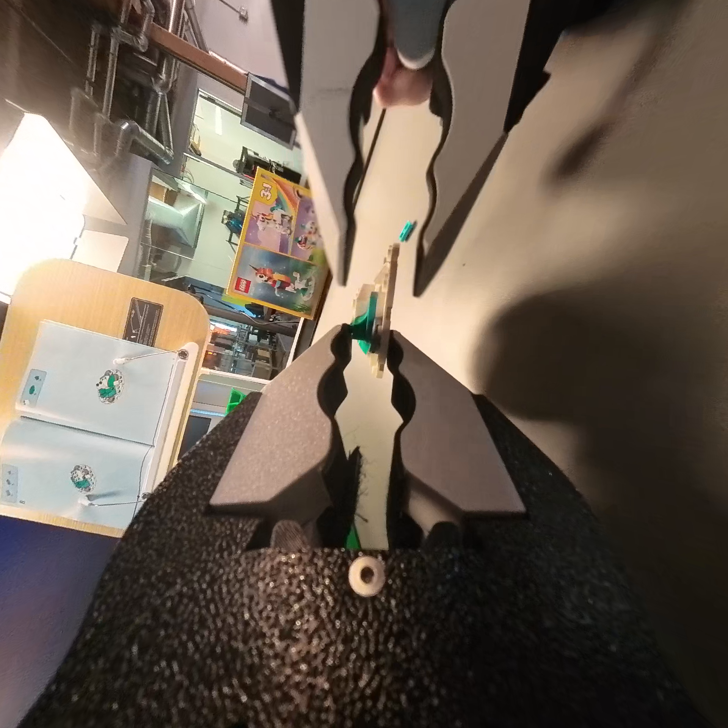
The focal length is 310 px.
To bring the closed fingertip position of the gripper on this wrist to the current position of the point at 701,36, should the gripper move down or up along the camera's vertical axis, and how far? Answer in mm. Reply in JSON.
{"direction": "up", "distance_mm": 88}

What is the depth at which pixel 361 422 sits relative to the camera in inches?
10.11

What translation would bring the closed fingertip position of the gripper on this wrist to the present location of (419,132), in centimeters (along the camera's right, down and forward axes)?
(5.3, -20.8, 14.2)

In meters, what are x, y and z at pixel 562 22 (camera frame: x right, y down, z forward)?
(0.061, -0.104, 0.093)

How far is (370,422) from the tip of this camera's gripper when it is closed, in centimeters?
10.7

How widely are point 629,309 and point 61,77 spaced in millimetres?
5322

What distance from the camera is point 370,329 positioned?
133 millimetres

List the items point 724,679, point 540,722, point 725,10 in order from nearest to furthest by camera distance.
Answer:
1. point 540,722
2. point 724,679
3. point 725,10

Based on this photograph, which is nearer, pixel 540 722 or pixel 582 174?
pixel 540 722

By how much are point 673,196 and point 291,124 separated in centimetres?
223.7

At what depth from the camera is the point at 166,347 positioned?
1.318 feet

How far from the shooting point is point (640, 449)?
86mm

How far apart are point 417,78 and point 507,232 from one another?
0.278ft

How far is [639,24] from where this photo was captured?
11.6cm

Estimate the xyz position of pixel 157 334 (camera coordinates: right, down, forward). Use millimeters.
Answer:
(-270, -38, 400)

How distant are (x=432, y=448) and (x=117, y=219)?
2.508ft

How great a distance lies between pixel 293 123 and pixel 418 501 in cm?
228.0

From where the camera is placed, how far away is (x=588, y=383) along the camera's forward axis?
10.2 cm

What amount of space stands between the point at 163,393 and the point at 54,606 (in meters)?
1.16

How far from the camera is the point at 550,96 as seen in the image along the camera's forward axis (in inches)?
5.88

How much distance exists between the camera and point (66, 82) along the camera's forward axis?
126.64 inches

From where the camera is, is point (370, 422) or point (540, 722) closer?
point (540, 722)

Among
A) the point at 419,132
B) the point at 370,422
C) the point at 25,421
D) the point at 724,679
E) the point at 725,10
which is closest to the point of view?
the point at 724,679

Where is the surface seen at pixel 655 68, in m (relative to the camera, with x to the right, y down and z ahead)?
(0.102, -0.104, 0.107)

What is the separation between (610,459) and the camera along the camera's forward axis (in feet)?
0.30

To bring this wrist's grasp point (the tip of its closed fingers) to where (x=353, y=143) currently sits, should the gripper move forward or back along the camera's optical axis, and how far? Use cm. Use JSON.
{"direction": "back", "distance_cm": 4.1}
